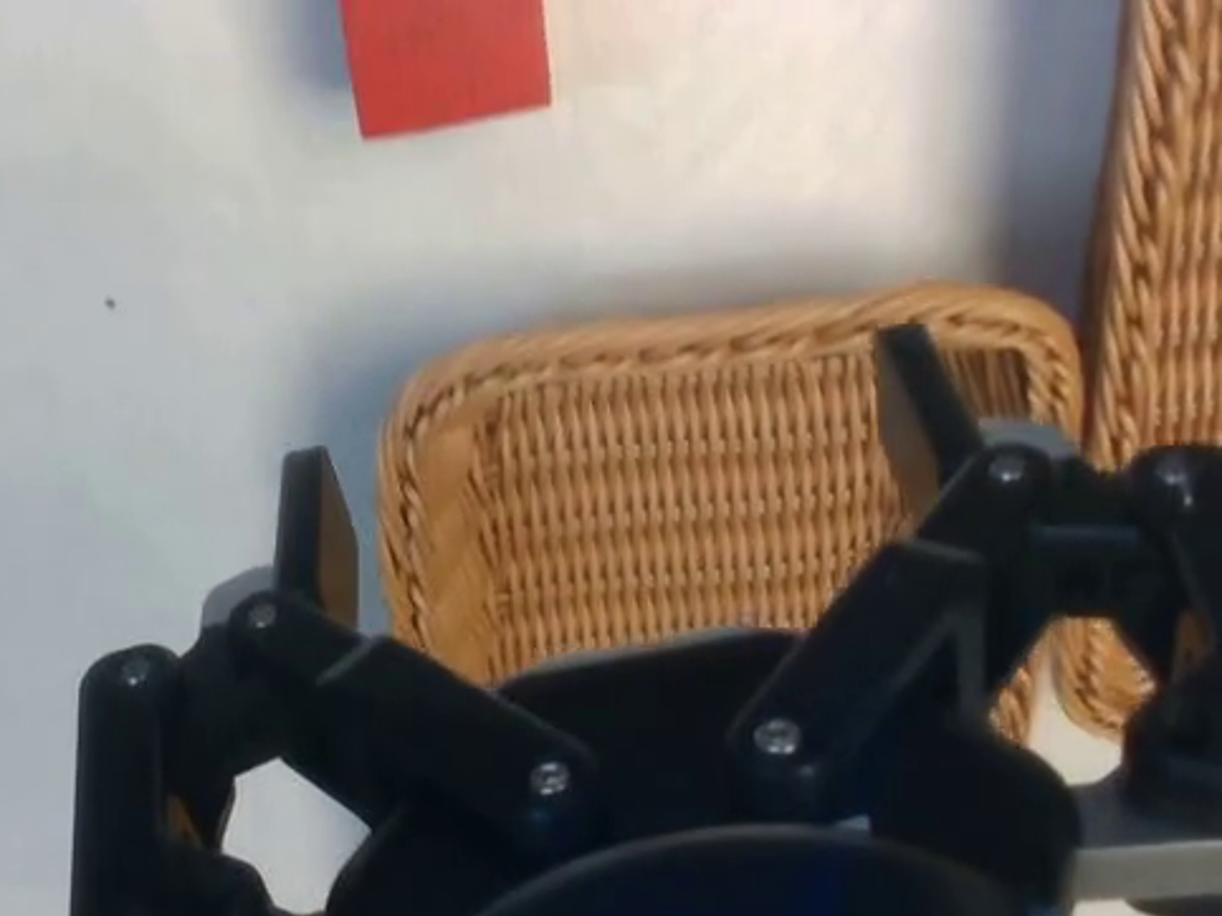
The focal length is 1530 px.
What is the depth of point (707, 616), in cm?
52.5
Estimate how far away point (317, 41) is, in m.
0.422
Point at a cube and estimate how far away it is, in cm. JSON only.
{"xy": [451, 61], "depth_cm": 37.9}
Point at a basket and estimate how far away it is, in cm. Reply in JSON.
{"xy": [717, 542], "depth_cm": 50.9}
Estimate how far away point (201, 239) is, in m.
0.451
